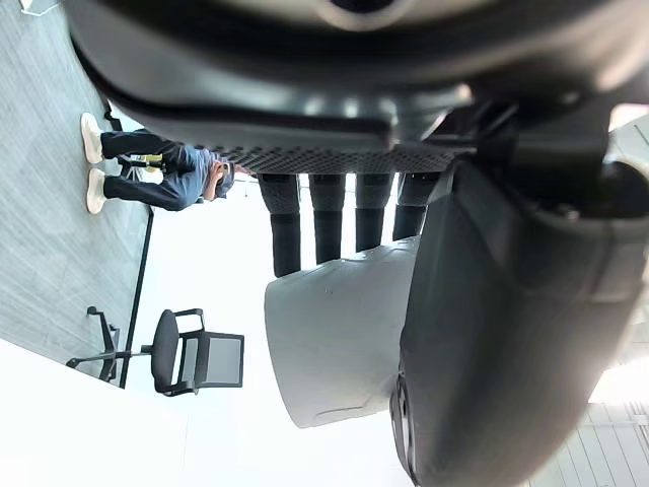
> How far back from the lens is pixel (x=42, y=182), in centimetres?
145.0 cm
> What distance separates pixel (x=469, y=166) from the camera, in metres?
0.049 m
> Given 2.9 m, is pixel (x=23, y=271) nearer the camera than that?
yep
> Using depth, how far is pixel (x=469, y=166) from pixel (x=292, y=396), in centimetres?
8.7 cm
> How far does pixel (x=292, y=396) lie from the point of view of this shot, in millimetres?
100 mm
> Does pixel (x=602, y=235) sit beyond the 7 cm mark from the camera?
nope
